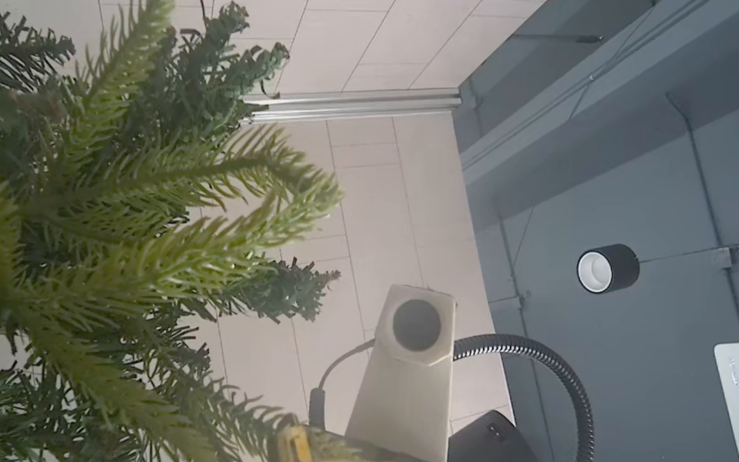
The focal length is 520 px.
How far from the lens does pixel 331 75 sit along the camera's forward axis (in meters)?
0.89

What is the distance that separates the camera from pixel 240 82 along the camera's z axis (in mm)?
170

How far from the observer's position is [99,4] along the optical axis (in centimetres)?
60.7

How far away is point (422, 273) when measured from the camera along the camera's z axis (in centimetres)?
97.6

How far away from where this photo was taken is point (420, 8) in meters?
0.77

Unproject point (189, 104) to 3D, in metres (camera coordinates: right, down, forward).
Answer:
(-0.060, -0.038, 0.167)

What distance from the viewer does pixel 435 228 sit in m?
1.01

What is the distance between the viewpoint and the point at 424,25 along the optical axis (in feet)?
2.67

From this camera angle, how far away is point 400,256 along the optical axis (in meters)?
0.96

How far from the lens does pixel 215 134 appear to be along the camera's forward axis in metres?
0.17
